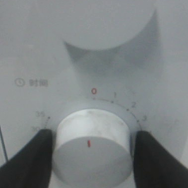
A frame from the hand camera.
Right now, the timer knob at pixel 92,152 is 0.7 in from the gripper tips.
